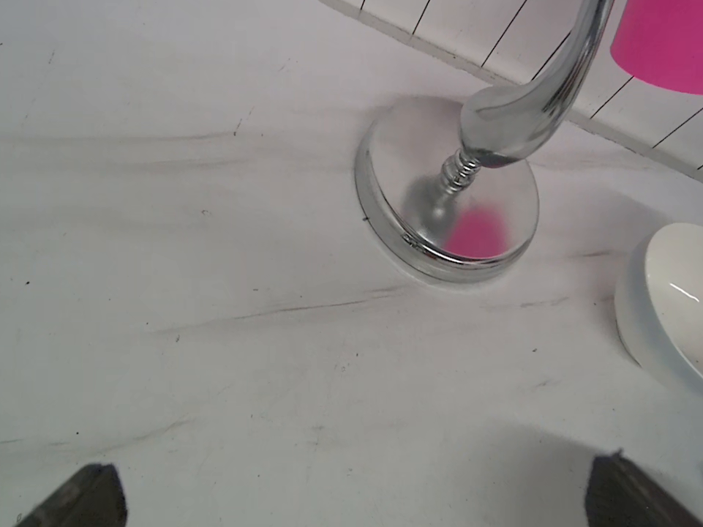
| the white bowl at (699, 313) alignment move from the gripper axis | right by 28 cm, down by 15 cm |
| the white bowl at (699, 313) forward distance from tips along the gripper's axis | 24 cm |
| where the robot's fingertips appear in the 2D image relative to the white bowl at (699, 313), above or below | below |
